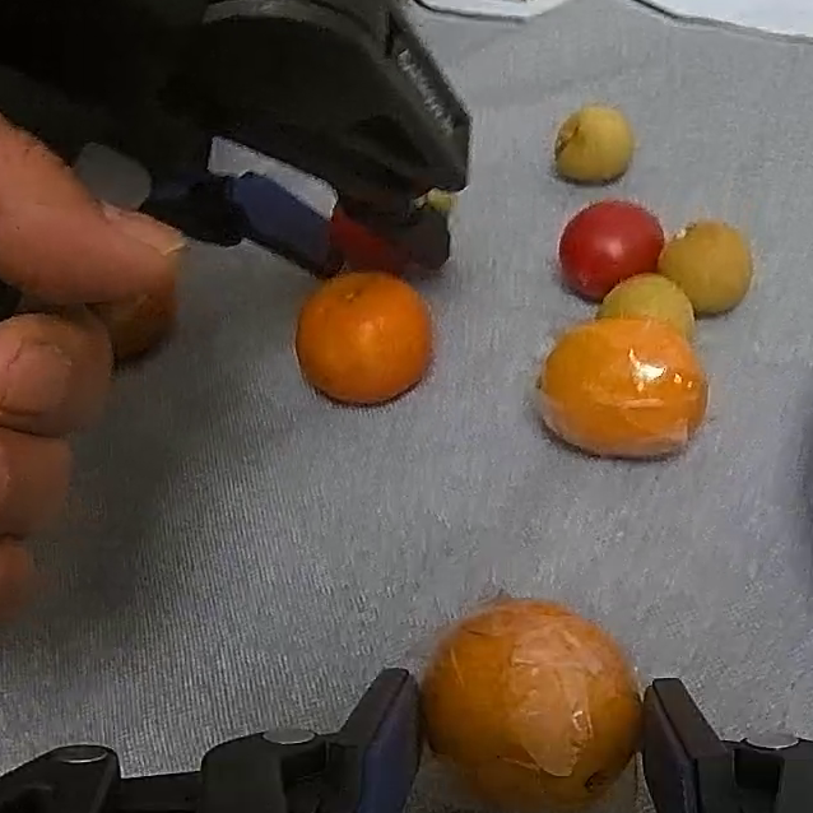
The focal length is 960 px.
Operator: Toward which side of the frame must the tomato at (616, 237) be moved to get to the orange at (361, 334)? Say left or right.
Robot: left
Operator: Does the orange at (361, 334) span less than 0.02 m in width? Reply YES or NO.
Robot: NO
